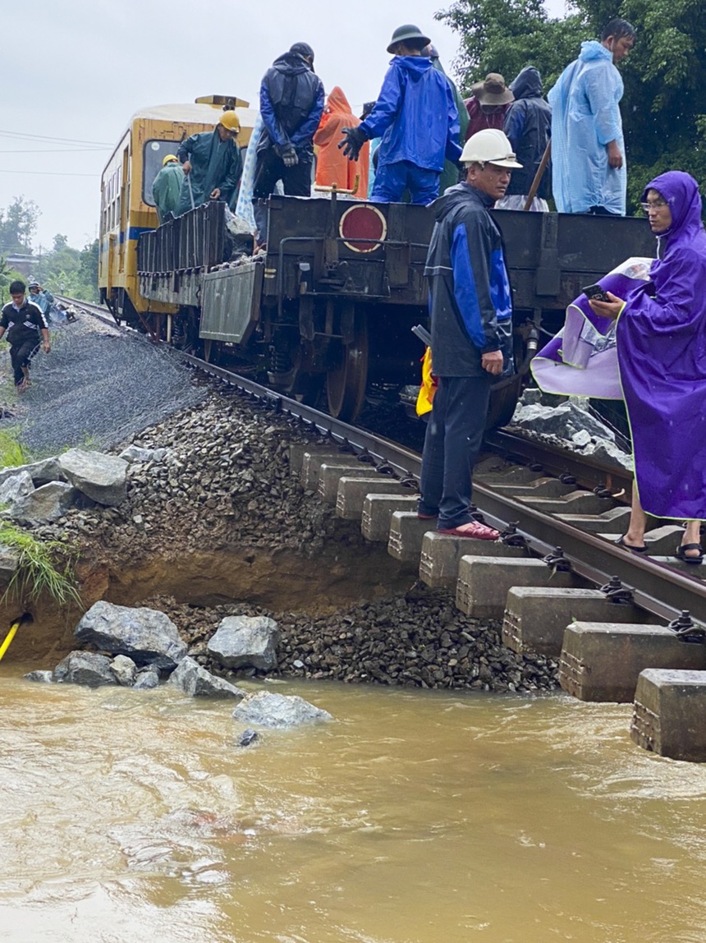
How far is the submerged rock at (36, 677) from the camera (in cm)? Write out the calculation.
Opposite edges: (23, 676), (52, 677)
Real span ≈ 15.8 cm
Span in pixels = √((52 − 23)² + (677 − 676)²) = 29 px
Focal length ≈ 1170 px
Depth = focal length × real span / span in pixels = 1170 × 15.8 / 29 = 637.4 cm
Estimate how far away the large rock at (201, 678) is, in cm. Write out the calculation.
Opposite edges: (180, 661), (240, 699)
Real span ≈ 35.4 cm
Span in pixels = √((240 − 180)² + (699 − 661)²) = 71 px
Depth = focal length × real span / span in pixels = 1170 × 35.4 / 71 = 583.4 cm
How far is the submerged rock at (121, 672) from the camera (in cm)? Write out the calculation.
Opposite edges: (122, 654), (122, 686)
Real span ≈ 16.6 cm
Span in pixels = 686 − 654 = 32 px
Depth = focal length × real span / span in pixels = 1170 × 16.6 / 32 = 606.9 cm
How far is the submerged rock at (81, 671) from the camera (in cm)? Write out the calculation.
Opposite edges: (52, 672), (117, 682)
Real span ≈ 34.7 cm
Span in pixels = √((117 − 52)² + (682 − 672)²) = 66 px
Depth = focal length × real span / span in pixels = 1170 × 34.7 / 66 = 615.1 cm
